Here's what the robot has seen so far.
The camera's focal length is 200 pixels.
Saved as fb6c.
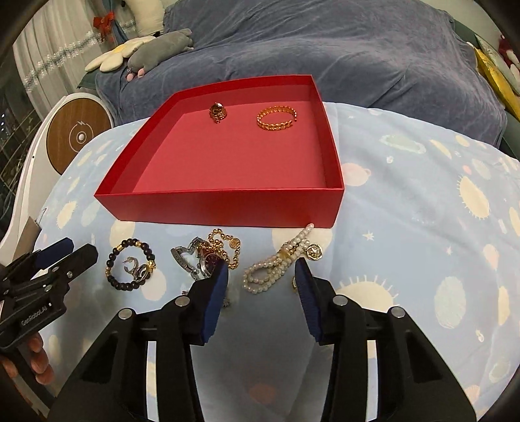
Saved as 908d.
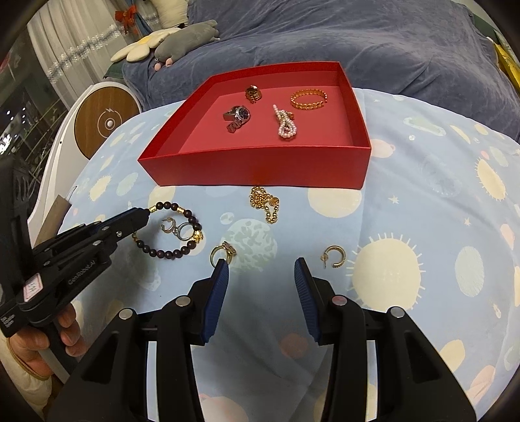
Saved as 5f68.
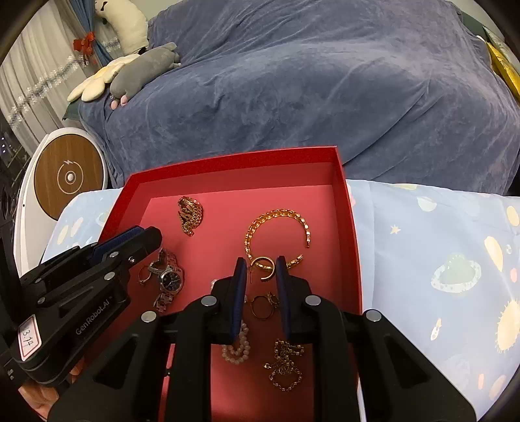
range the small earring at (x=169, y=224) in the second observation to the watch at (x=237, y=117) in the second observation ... 17.2 centimetres
